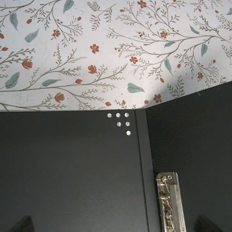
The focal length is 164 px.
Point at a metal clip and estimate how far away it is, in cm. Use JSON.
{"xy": [171, 213], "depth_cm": 23.8}
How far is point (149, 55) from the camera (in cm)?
31.5
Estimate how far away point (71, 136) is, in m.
0.257
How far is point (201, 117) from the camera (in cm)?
22.5
